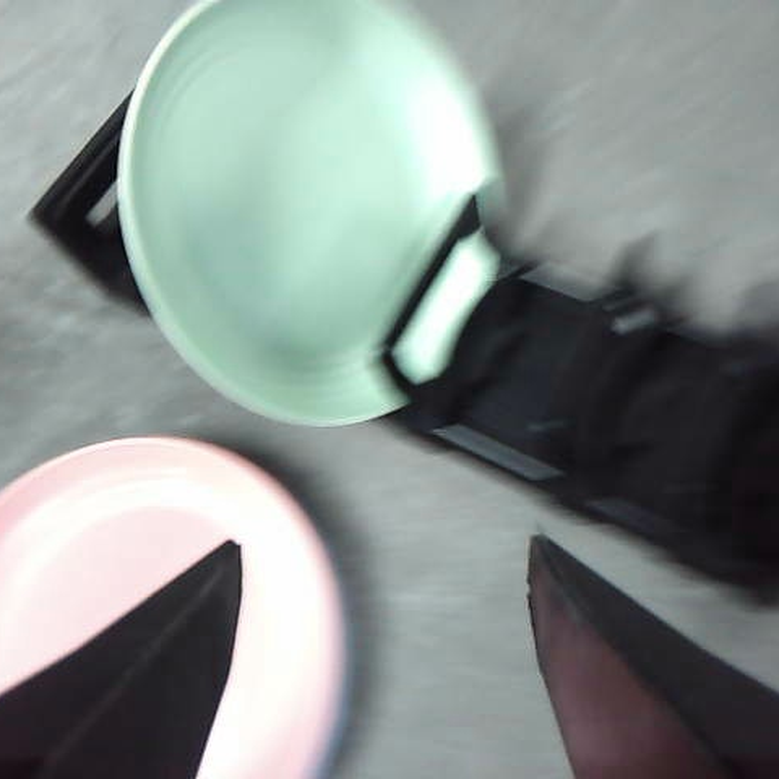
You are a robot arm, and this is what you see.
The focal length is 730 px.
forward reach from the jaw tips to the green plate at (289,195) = 25.4cm
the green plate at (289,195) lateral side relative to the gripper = Left
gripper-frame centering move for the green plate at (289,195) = Left 4.4cm; up 3.1cm
